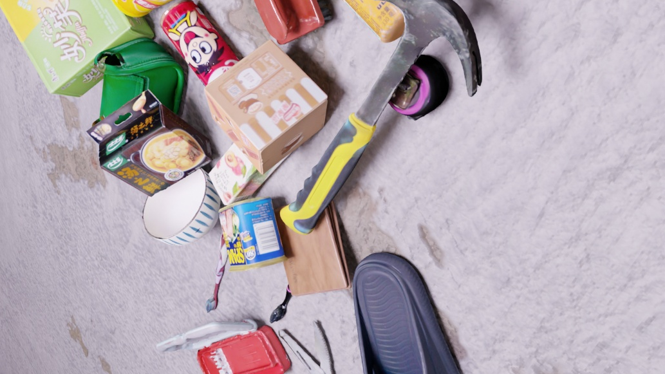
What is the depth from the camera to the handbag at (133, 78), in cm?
80.4
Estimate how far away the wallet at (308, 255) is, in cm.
71.7
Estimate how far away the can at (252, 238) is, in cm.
75.0
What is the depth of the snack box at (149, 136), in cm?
78.6
